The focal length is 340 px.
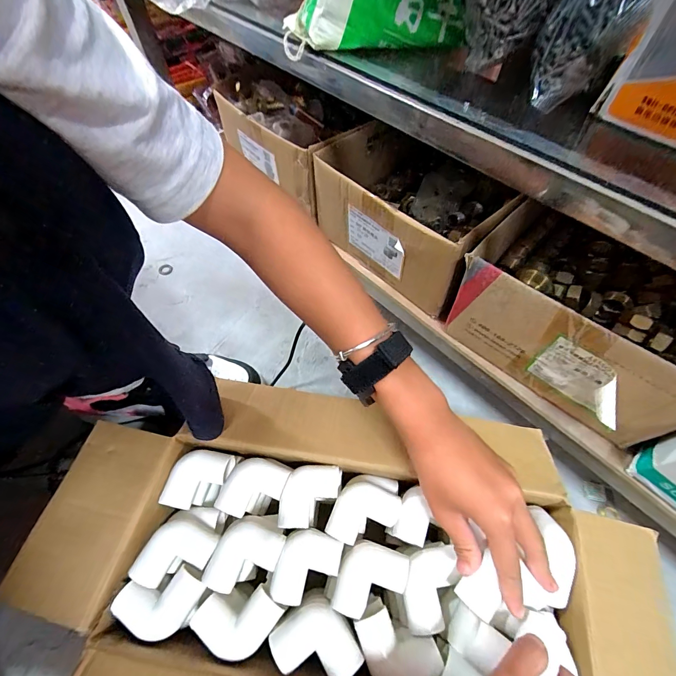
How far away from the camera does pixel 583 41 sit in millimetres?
244

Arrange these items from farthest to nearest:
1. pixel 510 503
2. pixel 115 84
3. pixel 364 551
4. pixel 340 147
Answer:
pixel 340 147 → pixel 364 551 → pixel 510 503 → pixel 115 84

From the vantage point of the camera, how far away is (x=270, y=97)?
1.619ft

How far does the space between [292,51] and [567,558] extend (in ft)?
1.68

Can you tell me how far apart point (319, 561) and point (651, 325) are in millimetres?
391

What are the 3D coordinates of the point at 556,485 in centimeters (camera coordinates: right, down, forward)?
(20.0, 13.5, 31.6)

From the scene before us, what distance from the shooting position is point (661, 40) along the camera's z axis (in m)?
0.21

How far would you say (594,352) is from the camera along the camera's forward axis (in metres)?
0.29

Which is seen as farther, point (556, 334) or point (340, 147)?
point (340, 147)

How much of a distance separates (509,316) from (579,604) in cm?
24.3

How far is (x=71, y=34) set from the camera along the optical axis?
0.14m

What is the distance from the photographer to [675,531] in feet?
1.10

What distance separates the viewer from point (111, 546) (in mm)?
287

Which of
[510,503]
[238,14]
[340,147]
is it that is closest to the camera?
[510,503]

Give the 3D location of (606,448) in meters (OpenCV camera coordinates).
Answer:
(0.273, 0.112, 0.350)

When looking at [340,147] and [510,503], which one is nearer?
[510,503]

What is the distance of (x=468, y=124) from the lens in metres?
0.25

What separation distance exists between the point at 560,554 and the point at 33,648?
0.52 m

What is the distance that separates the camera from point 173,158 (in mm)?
190

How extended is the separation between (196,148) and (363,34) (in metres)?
0.21

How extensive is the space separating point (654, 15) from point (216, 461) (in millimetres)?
460

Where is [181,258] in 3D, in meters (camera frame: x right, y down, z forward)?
(-0.285, -0.145, 0.627)

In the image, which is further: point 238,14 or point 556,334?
point 238,14
